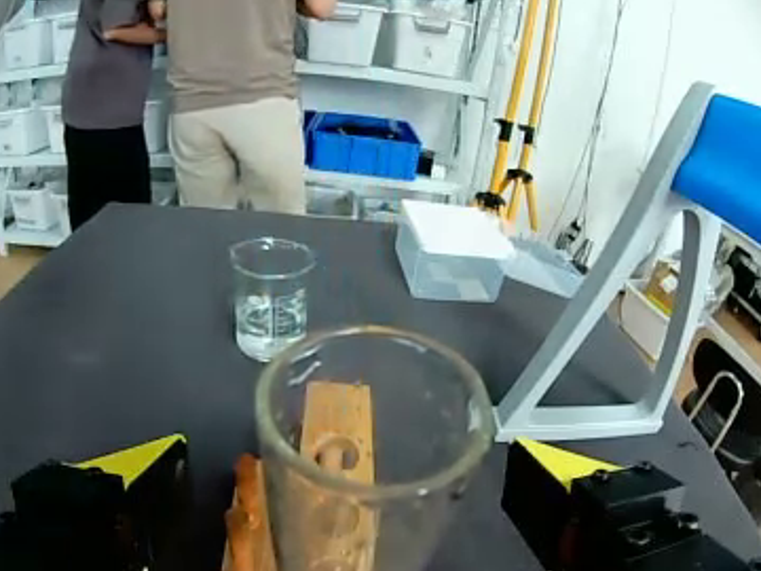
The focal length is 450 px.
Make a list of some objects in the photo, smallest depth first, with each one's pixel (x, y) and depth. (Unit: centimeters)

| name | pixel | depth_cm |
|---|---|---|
| clear glass cup | [271, 275] | 31.3 |
| white storage bin | [444, 252] | 44.1 |
| white storage bin | [64, 28] | 139.5 |
| white storage bin | [349, 37] | 140.3 |
| white storage bin | [28, 45] | 140.6 |
| white storage bin | [423, 43] | 142.9 |
| blue plastic crate | [366, 144] | 160.1 |
| white storage bin | [155, 111] | 161.8 |
| white storage bin | [34, 208] | 180.1 |

